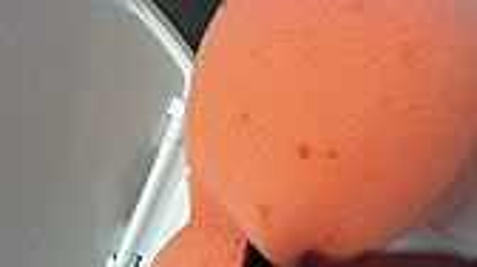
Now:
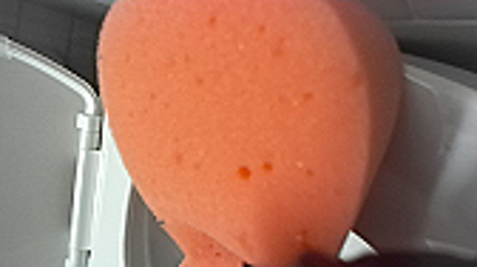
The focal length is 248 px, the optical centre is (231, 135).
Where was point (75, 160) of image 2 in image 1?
[156, 150]
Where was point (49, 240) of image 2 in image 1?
[103, 232]
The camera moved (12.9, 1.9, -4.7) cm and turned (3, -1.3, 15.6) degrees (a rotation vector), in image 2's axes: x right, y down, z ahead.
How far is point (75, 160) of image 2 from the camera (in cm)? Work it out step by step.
In image 1: (156, 150)
Lens distortion: small
Corrected for the turn = (156, 150) rotated by (-3, 1.3, -15.6) degrees = (170, 182)
Shift in x = 170 − 75 = 95 px
Pixels from centre = 170 − 231 = -61 px
Depth = (focal length × move right − pixels from centre × move ahead) ÷ shift = (248 × 12.9 − (-61) × (-4.7)) ÷ 95 = (3199.2 − 286.7) ÷ 95 = 2912.5 ÷ 95 = 30.7 cm
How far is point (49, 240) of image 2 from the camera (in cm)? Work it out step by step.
In image 1: (103, 232)
Lens distortion: small
Corrected for the turn = (103, 232) rotated by (-3, 1.3, -15.6) degrees = (140, 277)
Shift in x = 140 − 49 = 91 px
Pixels from centre = 140 − 231 = -91 px
Depth = (focal length × move right − pixels from centre × move ahead) ÷ shift = (248 × 12.9 − (-91) × (-4.7)) ÷ 91 = (3199.2 − 427.7) ÷ 91 = 2771.5 ÷ 91 = 30.5 cm
